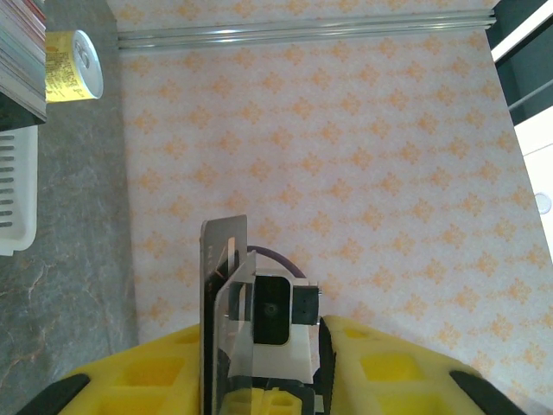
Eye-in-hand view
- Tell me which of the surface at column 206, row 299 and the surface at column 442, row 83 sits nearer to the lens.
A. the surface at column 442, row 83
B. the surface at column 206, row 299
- B
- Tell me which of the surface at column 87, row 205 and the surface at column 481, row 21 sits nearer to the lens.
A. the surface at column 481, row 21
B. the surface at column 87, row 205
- B
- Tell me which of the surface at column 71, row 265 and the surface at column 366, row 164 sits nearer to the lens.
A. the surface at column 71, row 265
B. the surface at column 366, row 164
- A
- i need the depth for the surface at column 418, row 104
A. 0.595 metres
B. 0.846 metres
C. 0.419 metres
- B
